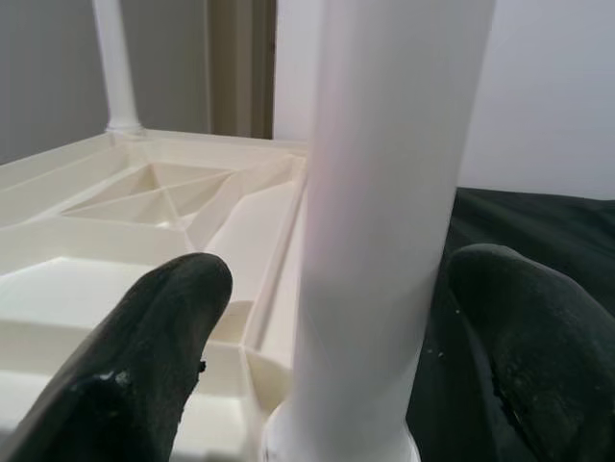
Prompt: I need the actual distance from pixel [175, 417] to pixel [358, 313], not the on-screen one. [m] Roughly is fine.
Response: 0.04 metres.

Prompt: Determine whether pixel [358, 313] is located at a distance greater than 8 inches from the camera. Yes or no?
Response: No.

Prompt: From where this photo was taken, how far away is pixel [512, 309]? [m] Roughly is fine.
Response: 0.07 metres.

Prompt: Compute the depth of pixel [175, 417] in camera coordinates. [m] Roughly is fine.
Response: 0.07 metres.

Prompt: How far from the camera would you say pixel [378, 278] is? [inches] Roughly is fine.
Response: 3 inches.

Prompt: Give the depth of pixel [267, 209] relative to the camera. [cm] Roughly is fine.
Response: 38 centimetres.

